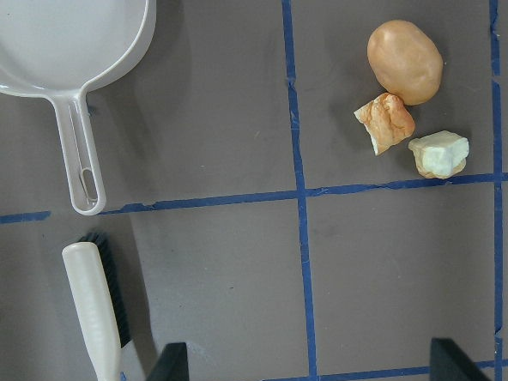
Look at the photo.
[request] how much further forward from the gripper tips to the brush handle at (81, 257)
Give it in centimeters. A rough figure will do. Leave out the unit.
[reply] 27
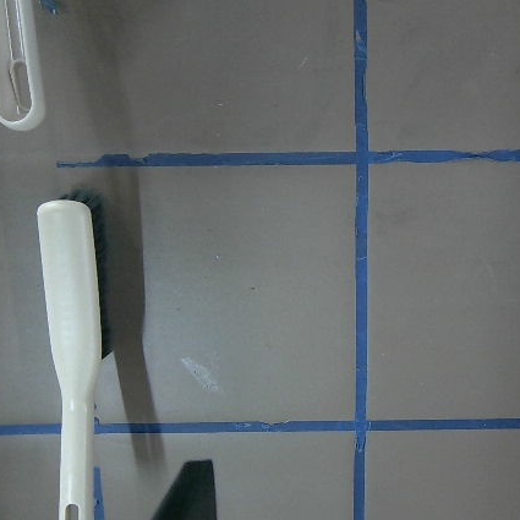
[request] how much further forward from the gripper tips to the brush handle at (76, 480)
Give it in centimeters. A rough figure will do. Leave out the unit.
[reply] 27
